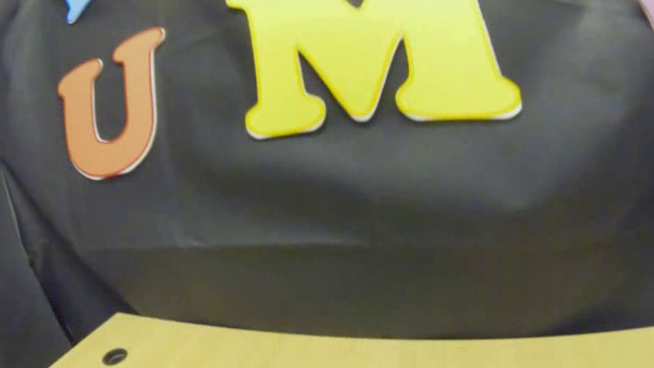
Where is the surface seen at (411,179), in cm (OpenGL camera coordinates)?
(10.3, 1.0, -41.6)

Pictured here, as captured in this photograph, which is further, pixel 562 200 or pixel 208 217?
pixel 208 217

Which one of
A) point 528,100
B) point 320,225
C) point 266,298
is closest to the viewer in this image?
point 528,100

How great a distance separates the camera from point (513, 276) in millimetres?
402

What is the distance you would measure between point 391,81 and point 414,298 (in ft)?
1.088

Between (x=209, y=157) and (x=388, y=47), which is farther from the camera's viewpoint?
(x=209, y=157)

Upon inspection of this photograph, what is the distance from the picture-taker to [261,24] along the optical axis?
441mm

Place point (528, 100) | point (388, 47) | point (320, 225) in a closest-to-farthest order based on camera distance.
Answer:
point (528, 100) < point (388, 47) < point (320, 225)

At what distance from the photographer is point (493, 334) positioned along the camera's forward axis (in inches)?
16.92

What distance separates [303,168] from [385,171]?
0.348 feet

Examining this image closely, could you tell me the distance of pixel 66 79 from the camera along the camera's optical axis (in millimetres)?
546

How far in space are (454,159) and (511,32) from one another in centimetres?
21.3

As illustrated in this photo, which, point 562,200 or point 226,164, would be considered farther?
point 226,164

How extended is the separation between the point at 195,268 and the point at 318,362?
10.51 inches

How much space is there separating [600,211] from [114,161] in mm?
754

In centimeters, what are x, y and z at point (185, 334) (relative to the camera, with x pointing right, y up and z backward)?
(-26.1, -29.8, -53.2)

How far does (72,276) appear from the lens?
61.3 centimetres

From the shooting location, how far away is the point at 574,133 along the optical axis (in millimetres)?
343

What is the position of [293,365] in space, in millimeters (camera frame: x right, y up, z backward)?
(-49, -295, -433)

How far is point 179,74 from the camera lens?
48.4cm

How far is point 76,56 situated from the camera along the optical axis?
1.765ft

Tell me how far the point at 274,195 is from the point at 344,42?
253 mm

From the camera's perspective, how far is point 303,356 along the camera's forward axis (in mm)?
451
